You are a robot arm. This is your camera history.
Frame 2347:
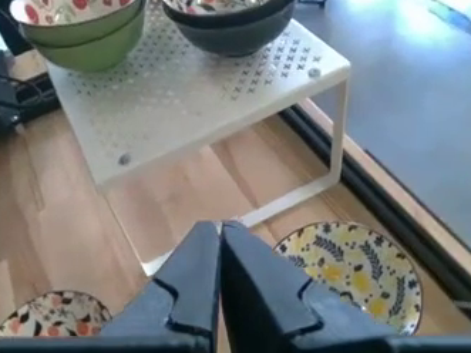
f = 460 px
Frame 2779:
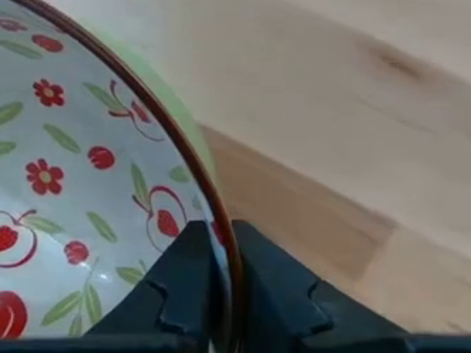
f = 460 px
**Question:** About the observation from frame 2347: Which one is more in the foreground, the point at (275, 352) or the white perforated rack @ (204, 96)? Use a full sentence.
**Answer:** Between the point at (275, 352) and the white perforated rack @ (204, 96), the one more in the foreground is the point at (275, 352).

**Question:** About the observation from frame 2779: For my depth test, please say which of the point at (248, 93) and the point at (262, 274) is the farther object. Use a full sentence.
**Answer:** Measured from the camera, the farther of the point at (248, 93) and the point at (262, 274) is the point at (248, 93).

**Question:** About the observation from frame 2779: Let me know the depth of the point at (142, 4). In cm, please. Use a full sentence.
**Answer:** The camera sees the point at (142, 4) at a depth of 13.5 centimetres.

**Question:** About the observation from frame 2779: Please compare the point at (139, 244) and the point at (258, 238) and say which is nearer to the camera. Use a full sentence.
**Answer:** Looking at the point at (139, 244) and the point at (258, 238), what sits nearer the lens is the point at (258, 238).

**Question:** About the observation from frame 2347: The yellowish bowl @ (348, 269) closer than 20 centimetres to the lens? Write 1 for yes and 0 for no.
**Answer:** 0

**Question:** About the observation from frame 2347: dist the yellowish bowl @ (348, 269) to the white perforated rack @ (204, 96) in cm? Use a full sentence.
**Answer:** The segment joining the yellowish bowl @ (348, 269) and the white perforated rack @ (204, 96) has a length of 19.8 centimetres.

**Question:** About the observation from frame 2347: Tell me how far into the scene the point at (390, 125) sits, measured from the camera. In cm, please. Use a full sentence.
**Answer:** The point at (390, 125) has a depth from the camera of 168.1 centimetres.

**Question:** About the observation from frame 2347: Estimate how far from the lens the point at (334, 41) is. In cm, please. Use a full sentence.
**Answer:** The z-distance from the camera to the point at (334, 41) is 202.8 centimetres.

